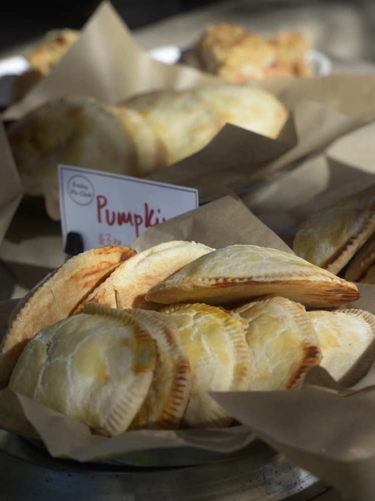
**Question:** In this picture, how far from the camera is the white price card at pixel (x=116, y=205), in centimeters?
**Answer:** 56.2 cm.

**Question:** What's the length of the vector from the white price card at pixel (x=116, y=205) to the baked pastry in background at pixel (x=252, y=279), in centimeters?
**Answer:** 17.6 cm.

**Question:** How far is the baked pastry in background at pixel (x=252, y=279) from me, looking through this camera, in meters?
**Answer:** 0.419 m.

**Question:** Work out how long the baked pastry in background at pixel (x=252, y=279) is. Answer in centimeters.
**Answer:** 11.5 cm.

